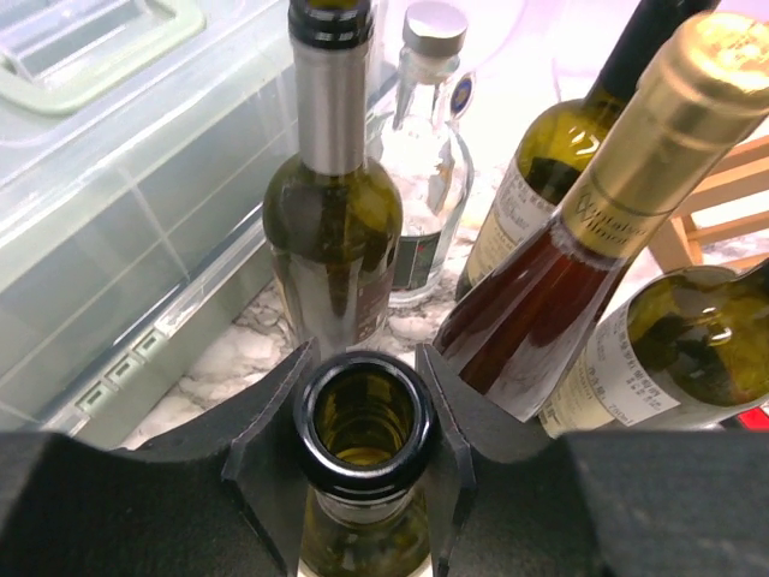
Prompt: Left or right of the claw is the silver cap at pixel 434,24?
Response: right

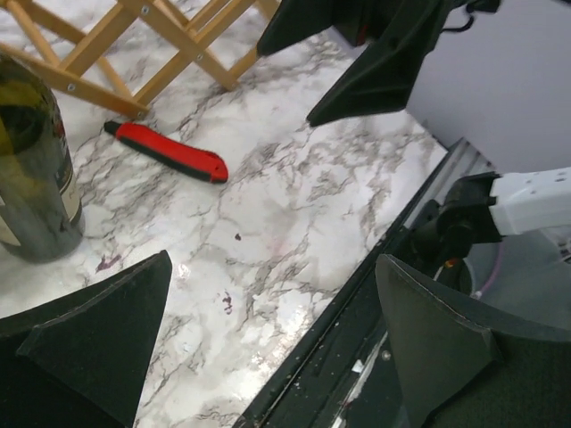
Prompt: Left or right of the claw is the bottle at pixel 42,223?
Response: left

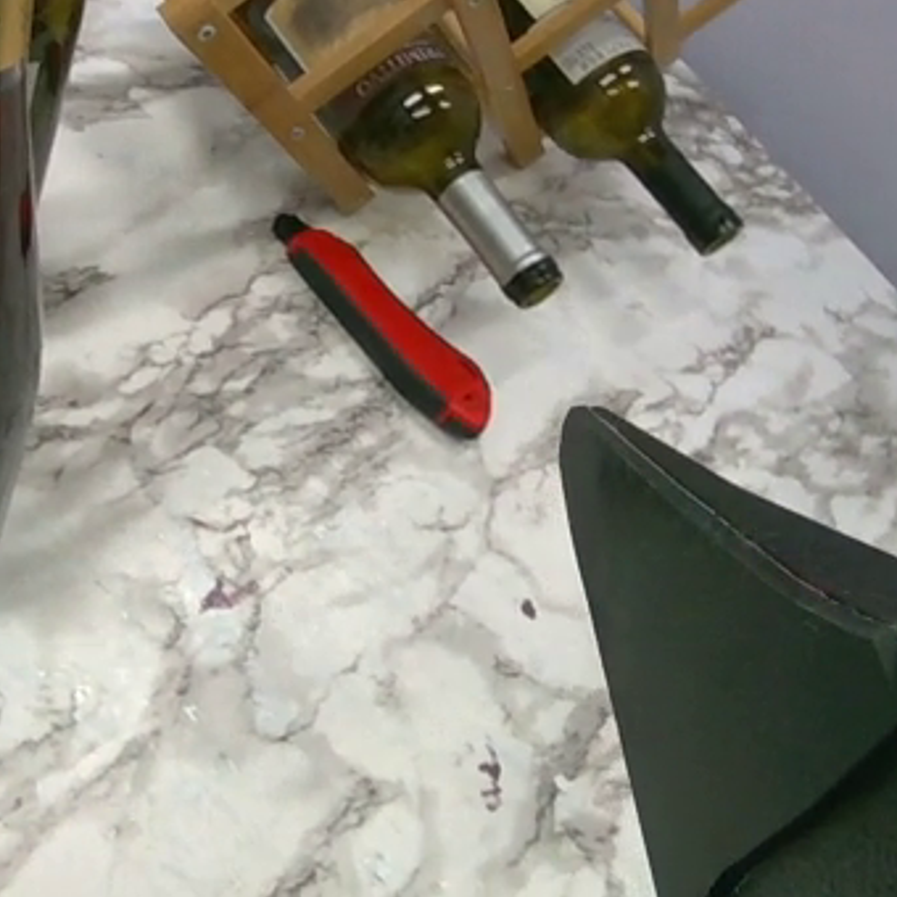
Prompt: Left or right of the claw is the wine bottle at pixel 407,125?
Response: right

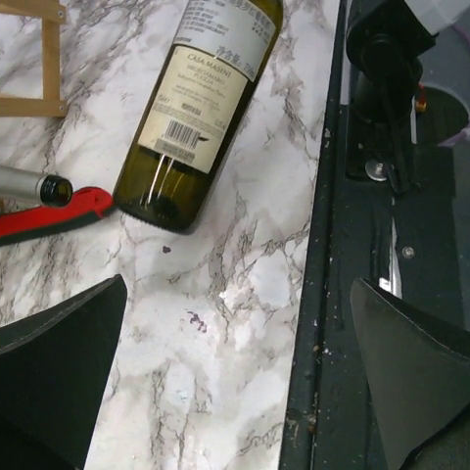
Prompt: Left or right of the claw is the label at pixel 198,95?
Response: left

